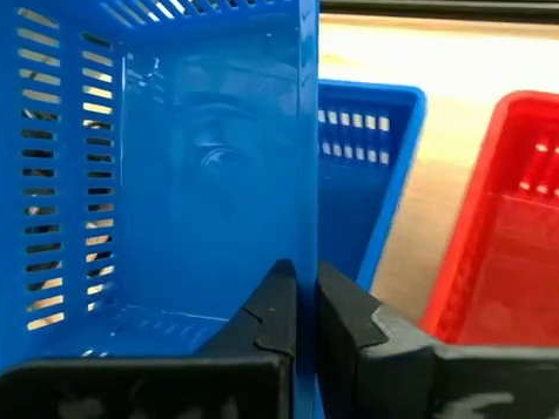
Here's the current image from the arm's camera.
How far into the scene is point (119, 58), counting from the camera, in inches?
~7.1 inches.
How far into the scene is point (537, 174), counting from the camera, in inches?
~7.0 inches.
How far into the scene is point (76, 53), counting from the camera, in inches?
~6.3 inches.
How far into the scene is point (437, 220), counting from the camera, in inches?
~14.3 inches.
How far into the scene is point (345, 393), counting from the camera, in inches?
~2.5 inches.
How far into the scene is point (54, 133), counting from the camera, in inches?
~6.0 inches.
